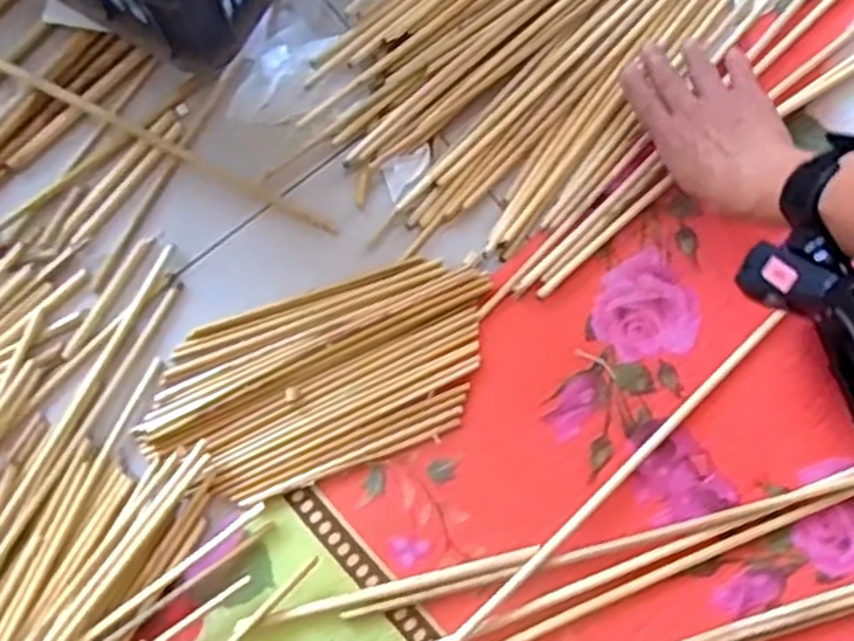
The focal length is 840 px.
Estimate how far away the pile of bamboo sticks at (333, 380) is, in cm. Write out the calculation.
Opposite edges: (136, 438), (480, 324)
Real size ~ 28.2 cm
Apparent size = sqrt((480 - 136)**2 + (438 - 324)**2) = 362 px
Depth = focal length * real size / apparent size = 840 * 28.2 / 362 = 65.4 cm
